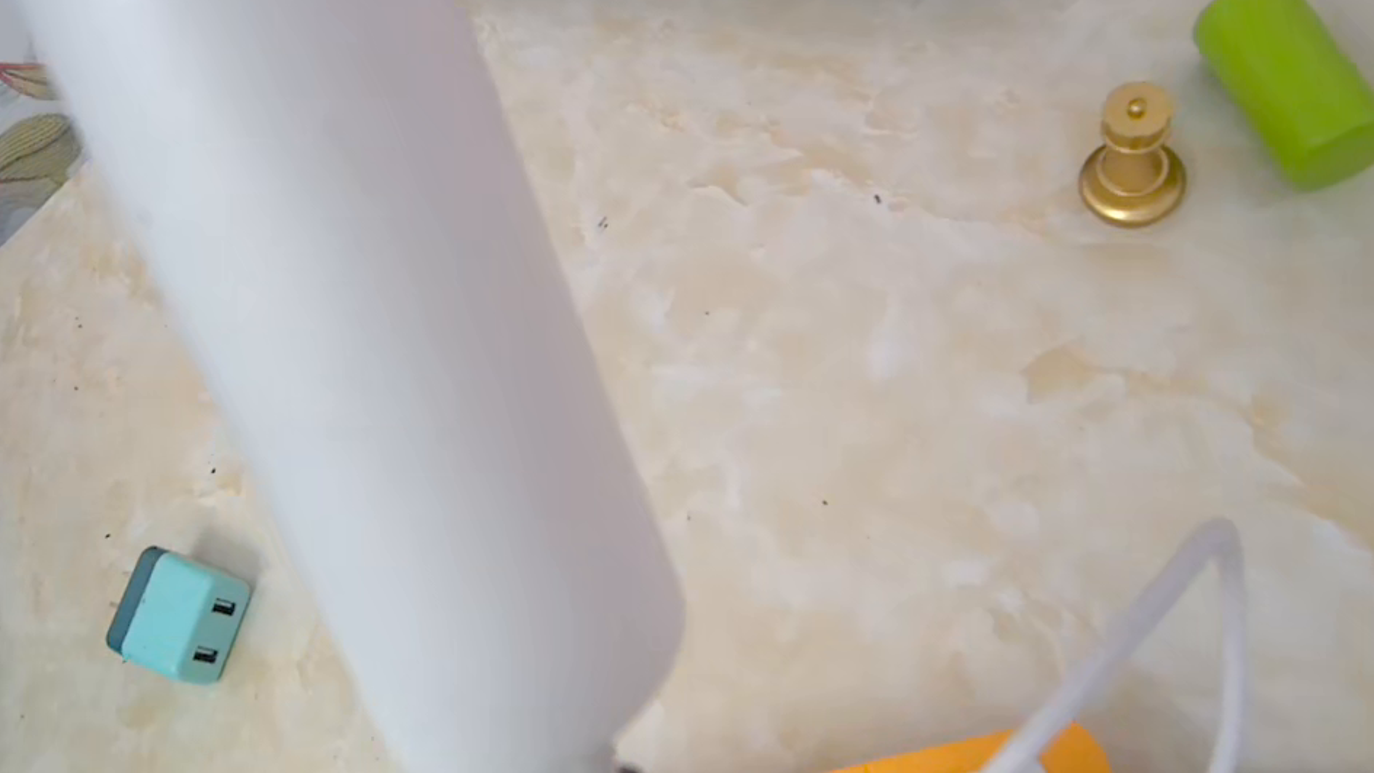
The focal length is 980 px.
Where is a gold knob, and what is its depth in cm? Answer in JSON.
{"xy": [1133, 179], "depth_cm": 29.8}
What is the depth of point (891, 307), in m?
0.335
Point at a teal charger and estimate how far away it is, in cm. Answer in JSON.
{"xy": [181, 609], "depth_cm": 39.5}
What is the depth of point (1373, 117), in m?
0.266
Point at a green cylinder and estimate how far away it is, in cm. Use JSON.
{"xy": [1326, 124], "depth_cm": 27.2}
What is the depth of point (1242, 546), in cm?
26.3
